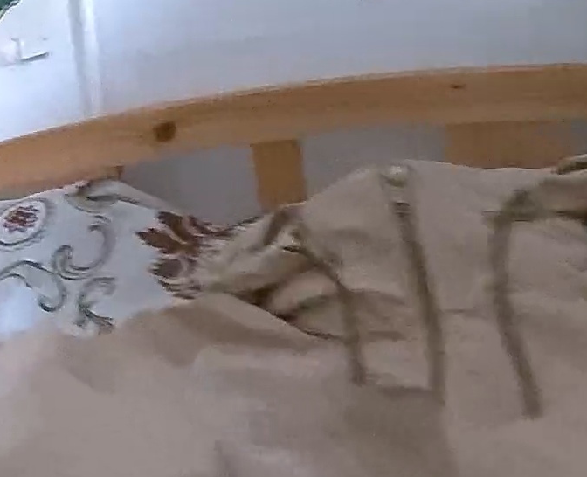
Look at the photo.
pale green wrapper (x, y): Not in view.
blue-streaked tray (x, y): Not in this picture.
